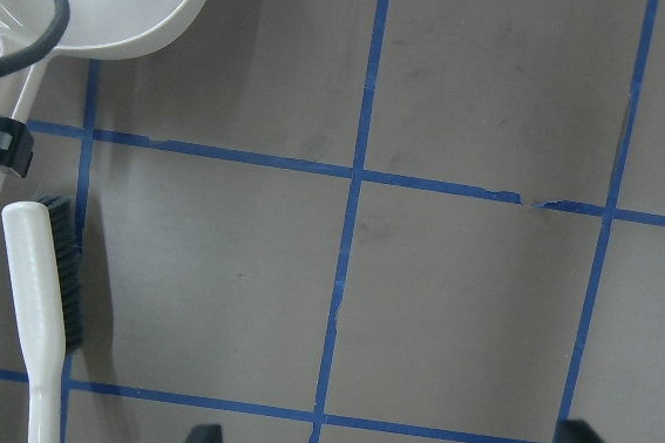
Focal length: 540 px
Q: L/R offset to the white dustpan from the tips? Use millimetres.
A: 197 millimeters left
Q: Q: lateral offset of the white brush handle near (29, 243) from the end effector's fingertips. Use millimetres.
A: 270 millimeters left
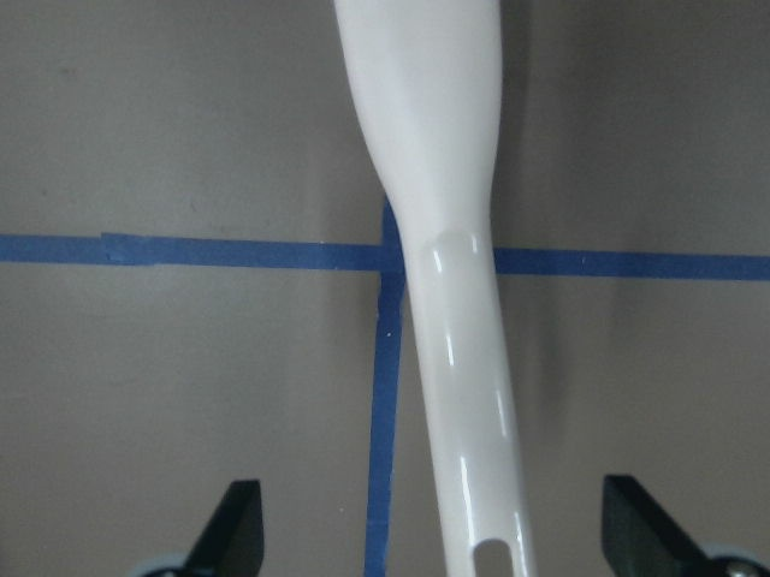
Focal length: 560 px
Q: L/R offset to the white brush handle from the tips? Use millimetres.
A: 4 millimeters left
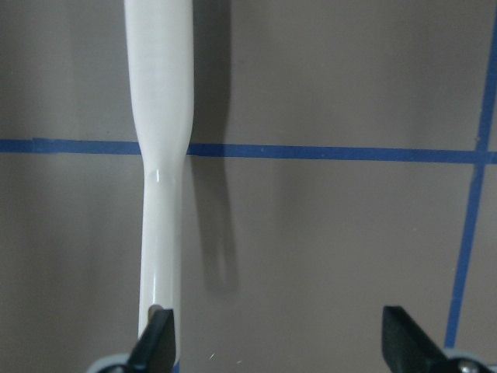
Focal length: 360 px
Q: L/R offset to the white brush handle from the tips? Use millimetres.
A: 63 millimeters left
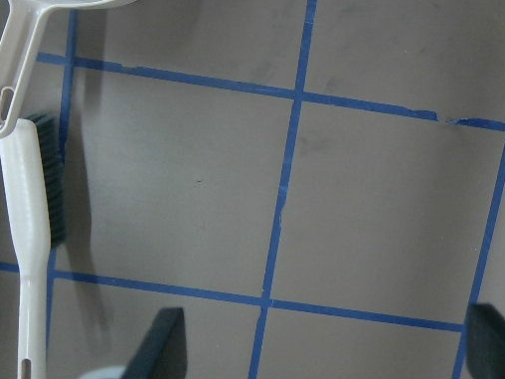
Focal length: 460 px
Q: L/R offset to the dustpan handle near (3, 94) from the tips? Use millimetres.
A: 265 millimeters left
